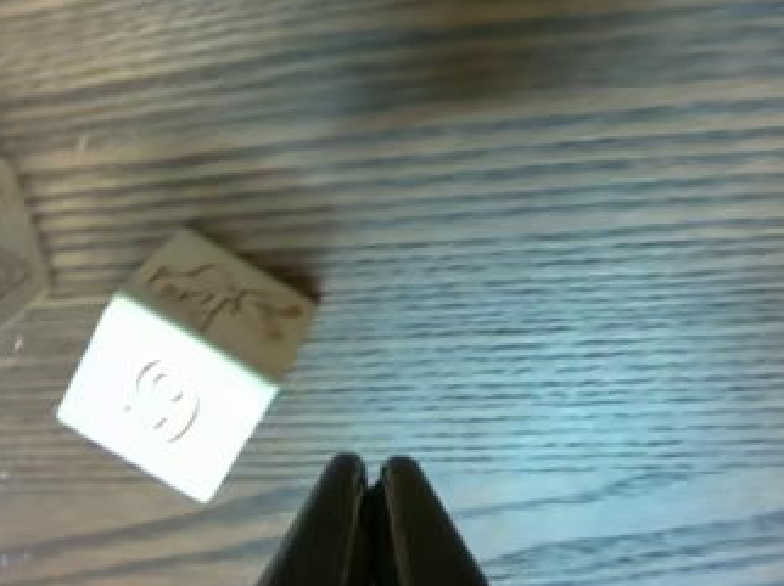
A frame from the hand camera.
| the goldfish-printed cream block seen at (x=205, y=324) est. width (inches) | 1.2 |
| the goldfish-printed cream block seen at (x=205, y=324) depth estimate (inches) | 5.0 |
